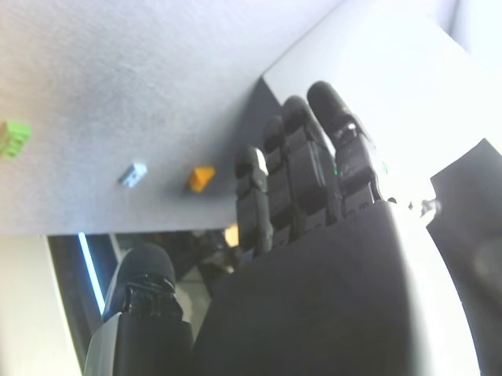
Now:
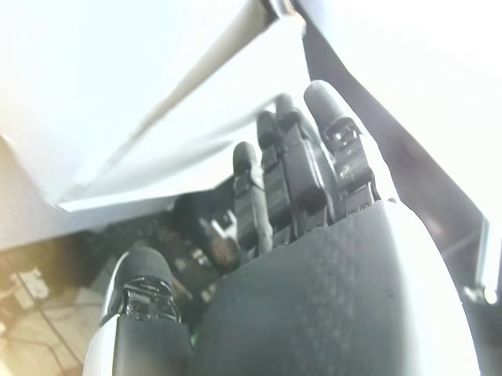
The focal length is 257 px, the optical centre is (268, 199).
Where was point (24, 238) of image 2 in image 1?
[197, 225]
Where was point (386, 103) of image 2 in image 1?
out of view
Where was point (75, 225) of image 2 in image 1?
[223, 224]
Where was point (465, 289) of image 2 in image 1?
out of view
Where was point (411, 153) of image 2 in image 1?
out of view
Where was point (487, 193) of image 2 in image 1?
out of view
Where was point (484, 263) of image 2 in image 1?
out of view
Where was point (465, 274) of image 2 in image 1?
out of view
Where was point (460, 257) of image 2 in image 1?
out of view
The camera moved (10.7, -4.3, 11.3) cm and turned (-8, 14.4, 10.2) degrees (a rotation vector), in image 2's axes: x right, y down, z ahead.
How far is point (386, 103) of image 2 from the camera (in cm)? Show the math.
In image 1: out of view, so can't triangulate
Depth by eye ≈ 40.6 cm
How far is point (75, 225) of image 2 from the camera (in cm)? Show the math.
In image 1: (223, 224)
Lens distortion: small
With the camera's turn undone = (223, 224) rotated by (8, -14.4, -10.2) degrees = (155, 203)
Parallax in x = 155 − 75 = 80 px
Pixels from centre = 155 − 268 = -113 px
Depth = (focal length × move right − pixels from centre × move ahead) / parallax = (257 × 10.7 − (-113) × 11.3) / 80 = (2749.9 − (-1276.9)) / 80 = 4026.8 / 80 = 50.3 cm
